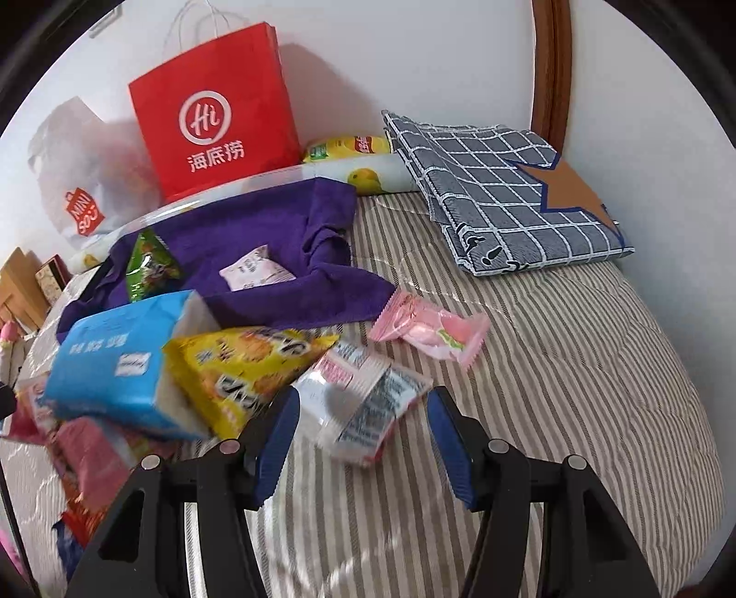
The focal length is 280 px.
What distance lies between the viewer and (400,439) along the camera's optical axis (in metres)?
0.145

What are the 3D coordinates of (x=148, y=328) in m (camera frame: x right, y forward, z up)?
(-0.129, 0.134, -0.005)

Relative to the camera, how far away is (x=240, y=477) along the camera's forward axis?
0.202ft

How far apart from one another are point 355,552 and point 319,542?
0.019 meters

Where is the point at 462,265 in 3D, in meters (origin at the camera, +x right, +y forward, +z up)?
(0.088, 0.237, 0.048)

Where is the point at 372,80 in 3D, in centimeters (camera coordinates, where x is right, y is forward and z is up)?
(1.5, 34.5, 39.9)

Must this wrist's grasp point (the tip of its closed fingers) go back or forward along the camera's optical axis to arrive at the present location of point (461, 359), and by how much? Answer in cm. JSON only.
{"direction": "forward", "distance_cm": 2.1}

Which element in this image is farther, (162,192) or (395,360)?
(162,192)

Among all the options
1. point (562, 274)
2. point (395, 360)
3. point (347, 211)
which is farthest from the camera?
point (347, 211)

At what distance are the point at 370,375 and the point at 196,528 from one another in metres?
0.139

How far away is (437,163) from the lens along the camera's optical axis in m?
0.257

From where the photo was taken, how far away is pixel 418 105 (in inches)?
15.14

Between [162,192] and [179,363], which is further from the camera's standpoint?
[162,192]

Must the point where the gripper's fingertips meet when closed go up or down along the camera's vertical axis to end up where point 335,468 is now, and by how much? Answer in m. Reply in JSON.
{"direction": "down", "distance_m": 0.043}

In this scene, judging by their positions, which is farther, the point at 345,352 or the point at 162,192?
the point at 162,192

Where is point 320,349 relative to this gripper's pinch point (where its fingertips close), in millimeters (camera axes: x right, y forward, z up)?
(-24, 21, 21)

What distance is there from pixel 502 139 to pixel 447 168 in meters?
0.193

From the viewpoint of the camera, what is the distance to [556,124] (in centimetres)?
34.7

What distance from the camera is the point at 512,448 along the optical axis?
0.069 meters

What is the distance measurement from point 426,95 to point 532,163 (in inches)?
8.69

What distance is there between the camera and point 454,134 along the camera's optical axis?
1.145 feet

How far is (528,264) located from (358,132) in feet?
1.257

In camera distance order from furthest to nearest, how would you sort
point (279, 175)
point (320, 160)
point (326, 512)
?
1. point (320, 160)
2. point (279, 175)
3. point (326, 512)

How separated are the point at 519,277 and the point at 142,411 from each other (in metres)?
0.293

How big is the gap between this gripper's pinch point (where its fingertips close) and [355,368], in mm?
22

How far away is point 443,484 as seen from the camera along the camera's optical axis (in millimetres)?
125

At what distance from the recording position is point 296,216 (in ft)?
1.012
